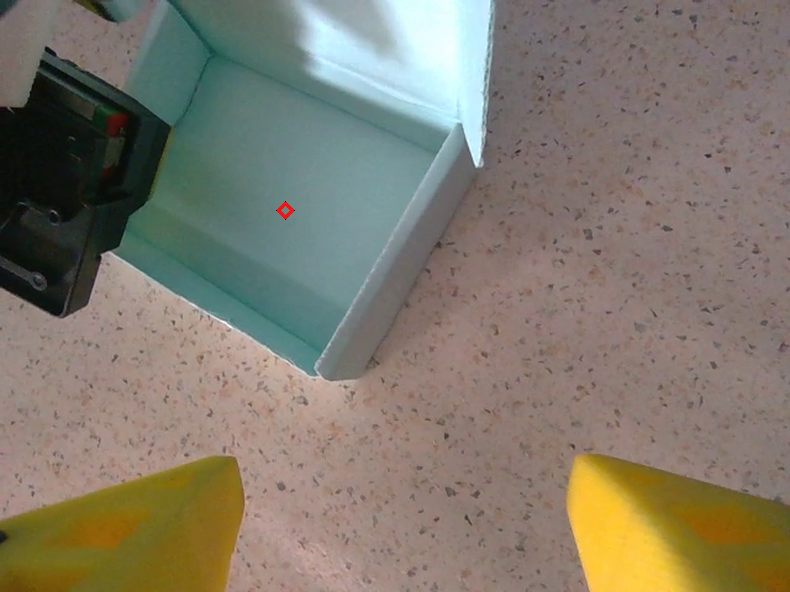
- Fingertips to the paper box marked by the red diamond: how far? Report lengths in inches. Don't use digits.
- Six inches.
